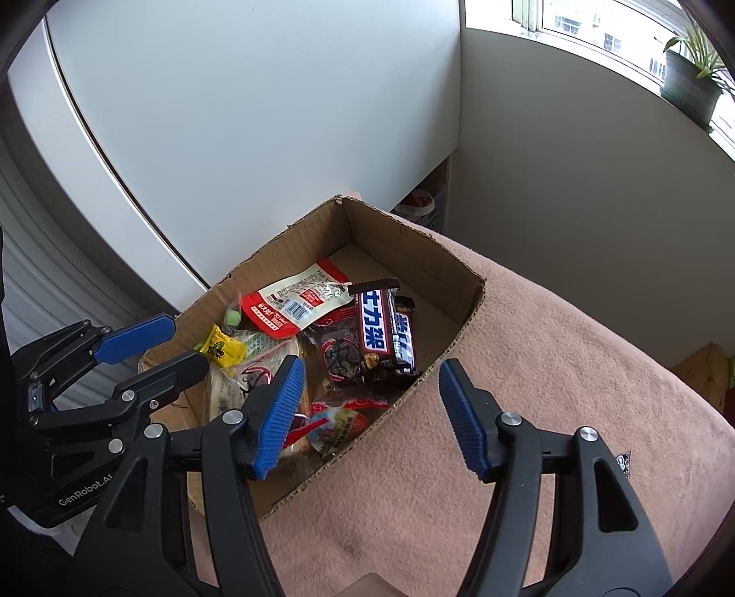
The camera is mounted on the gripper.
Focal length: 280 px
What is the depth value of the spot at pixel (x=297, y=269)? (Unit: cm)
Its depth is about 26.6 centimeters.
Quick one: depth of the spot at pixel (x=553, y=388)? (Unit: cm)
I'd estimate 18.7 centimeters.
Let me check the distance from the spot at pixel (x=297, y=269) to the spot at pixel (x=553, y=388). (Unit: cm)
25.6 centimeters
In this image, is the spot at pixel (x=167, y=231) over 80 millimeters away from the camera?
yes
